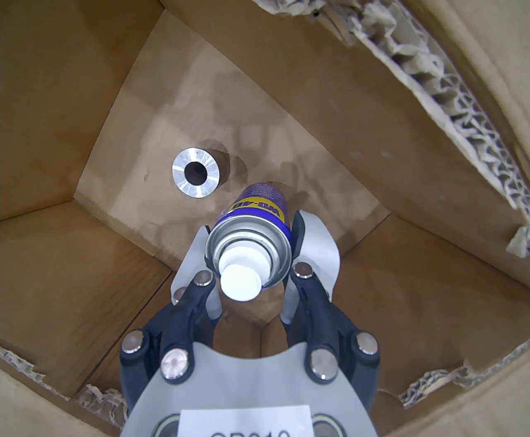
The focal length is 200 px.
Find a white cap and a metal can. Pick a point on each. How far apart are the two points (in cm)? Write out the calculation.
White cap: pixel (245, 263), depth ≈ 8.3 cm
Metal can: pixel (249, 241), depth ≈ 9.1 cm
Offset across the image ≈ 0.8 cm
Depth offset = 9.1 − 8.3 = 0.8 cm
Straight-line distance = √(offset across the image² + depth offset²) = √(0.8² + 0.8²) = 1.1 cm
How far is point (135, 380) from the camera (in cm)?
5.9
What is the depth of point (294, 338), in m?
0.078
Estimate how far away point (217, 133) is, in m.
0.194
